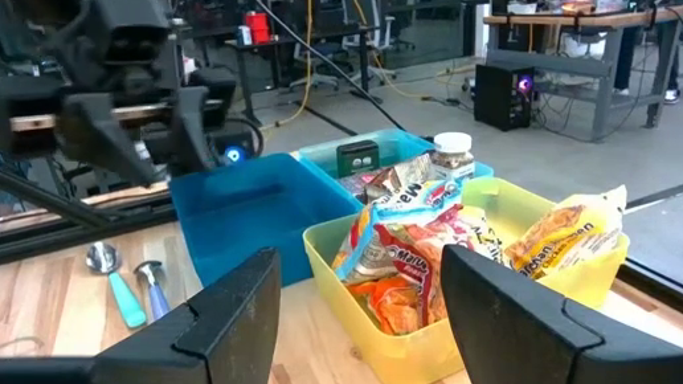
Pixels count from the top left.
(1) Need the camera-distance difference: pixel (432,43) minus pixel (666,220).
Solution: By about 3528 millimeters.
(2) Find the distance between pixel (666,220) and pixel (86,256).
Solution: approx 2405 millimeters
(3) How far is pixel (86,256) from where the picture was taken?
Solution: Approximately 566 millimeters.
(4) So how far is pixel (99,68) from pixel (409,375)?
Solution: Roughly 331 millimeters.
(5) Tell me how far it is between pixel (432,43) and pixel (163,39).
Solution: ~5714 millimeters
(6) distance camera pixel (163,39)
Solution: I'd estimate 329 millimeters.
